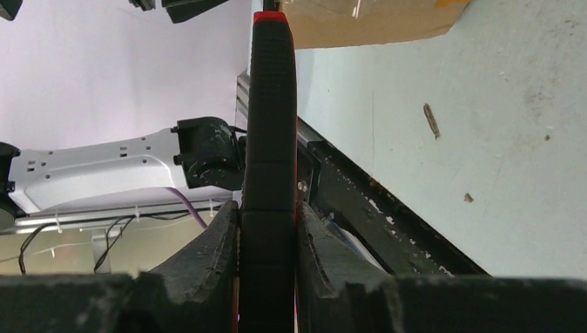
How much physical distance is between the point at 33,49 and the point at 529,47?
0.725 metres

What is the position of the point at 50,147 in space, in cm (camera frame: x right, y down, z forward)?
(-47.6, -3.7, 69.8)

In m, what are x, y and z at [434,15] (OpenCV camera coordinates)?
(0.082, -0.089, 0.224)

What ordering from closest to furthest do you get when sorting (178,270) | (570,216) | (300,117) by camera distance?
(178,270)
(570,216)
(300,117)

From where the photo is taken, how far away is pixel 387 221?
12.94 inches

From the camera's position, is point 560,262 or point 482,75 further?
point 482,75

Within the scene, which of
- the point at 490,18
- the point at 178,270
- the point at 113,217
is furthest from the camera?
the point at 113,217

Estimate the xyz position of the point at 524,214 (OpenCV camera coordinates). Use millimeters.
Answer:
(127, 27, 214)

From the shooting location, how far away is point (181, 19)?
271 millimetres

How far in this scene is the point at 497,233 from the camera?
0.756ft

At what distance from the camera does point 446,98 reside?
0.261 m

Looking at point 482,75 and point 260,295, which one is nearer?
point 260,295

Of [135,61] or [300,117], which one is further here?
[135,61]

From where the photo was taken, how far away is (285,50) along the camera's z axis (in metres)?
0.131

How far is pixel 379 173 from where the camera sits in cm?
33.9

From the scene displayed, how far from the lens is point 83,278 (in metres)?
0.035

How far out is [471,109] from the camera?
0.794 feet

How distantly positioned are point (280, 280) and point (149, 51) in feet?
2.264

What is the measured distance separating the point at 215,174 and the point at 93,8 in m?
0.418

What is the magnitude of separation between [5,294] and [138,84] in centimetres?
75.1

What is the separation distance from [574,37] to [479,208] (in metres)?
0.106

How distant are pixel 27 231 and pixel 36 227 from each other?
0.074 ft

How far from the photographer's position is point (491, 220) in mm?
234
